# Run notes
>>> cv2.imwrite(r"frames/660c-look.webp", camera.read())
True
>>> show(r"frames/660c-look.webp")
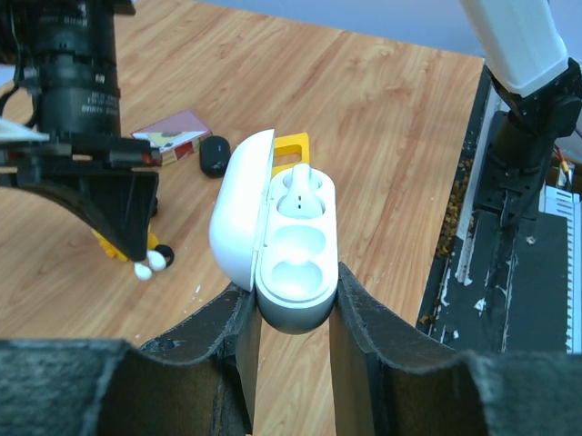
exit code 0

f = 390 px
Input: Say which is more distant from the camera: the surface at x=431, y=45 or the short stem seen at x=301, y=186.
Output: the surface at x=431, y=45
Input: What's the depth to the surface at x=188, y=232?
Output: 44.5 centimetres
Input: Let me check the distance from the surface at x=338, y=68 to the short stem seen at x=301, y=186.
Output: 58.3 centimetres
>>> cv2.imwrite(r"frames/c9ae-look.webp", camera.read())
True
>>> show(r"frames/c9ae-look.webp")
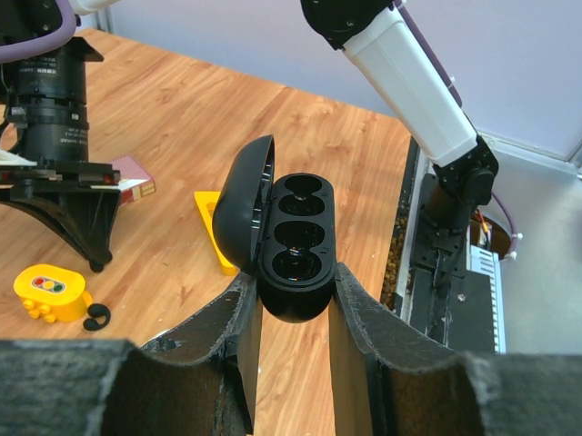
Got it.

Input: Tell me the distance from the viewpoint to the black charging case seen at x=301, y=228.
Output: 13.1 centimetres
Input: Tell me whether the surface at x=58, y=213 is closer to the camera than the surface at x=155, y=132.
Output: yes
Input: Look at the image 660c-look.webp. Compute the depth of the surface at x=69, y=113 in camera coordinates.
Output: 27.1 centimetres
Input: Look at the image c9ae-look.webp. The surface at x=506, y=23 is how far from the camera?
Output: 63.2 centimetres
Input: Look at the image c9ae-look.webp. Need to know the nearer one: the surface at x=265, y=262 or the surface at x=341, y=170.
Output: the surface at x=265, y=262
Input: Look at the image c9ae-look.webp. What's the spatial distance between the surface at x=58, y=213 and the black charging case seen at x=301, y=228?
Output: 31.1 centimetres
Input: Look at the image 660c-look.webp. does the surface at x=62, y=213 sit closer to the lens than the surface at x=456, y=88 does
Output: yes
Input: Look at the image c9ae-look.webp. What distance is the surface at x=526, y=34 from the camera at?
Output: 63.2 centimetres
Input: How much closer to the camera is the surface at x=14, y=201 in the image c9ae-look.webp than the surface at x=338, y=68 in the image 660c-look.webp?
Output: 31.5 centimetres
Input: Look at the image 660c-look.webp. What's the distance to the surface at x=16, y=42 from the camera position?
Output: 26.8 centimetres
